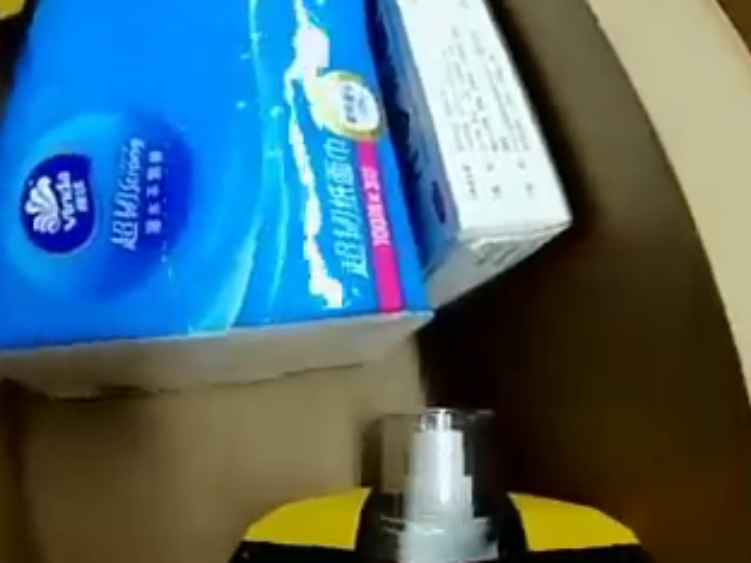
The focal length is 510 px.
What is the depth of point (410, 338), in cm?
15.4
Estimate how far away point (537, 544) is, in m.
0.080
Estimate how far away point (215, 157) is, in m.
0.090
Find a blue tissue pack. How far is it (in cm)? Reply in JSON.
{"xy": [191, 193], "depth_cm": 8.6}
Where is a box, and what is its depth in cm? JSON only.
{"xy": [485, 186], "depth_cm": 10.0}
